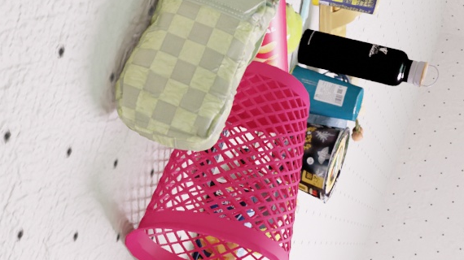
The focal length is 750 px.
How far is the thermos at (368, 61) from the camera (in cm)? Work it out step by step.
Edges: (298, 47), (437, 78)
Physical size across the view ≈ 23.7 cm
Size in the image = √((437 - 298)² + (78 - 47)²) = 142 px
Distance from the camera = focal length · physical size / size in the image = 750 · 23.7 / 142 = 125.2 cm
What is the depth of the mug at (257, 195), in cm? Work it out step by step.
Edges: (274, 140), (274, 239)
Physical size across the view ≈ 14.4 cm
Size in the image = 239 - 140 = 99 px
Distance from the camera = focal length · physical size / size in the image = 750 · 14.4 / 99 = 109.1 cm
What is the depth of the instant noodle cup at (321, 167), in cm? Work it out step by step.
Edges: (331, 126), (319, 199)
Physical size across the view ≈ 12.7 cm
Size in the image = √((331 - 319)² + (199 - 126)²) = 74 px
Distance from the camera = focal length · physical size / size in the image = 750 · 12.7 / 74 = 128.7 cm
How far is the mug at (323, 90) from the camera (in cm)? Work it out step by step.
Edges: (292, 72), (363, 96)
Physical size across the view ≈ 12.6 cm
Size in the image = √((363 - 292)² + (96 - 72)²) = 75 px
Distance from the camera = focal length · physical size / size in the image = 750 · 12.6 / 75 = 126.0 cm
